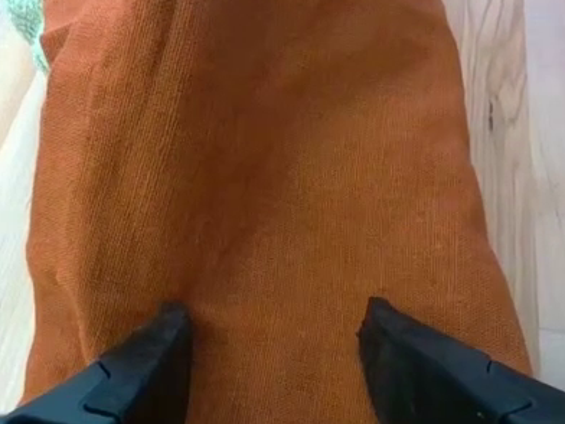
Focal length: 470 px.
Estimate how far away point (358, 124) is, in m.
0.127
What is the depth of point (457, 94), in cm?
13.2
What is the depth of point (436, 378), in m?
0.073
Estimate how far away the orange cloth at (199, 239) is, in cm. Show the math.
True span ~ 11.3 cm
Endpoints: (29, 239), (485, 239)
Apparent span = 485 - 29 = 456 px
Depth = focal length * true span / apparent span = 470 * 11.3 / 456 = 11.6 cm
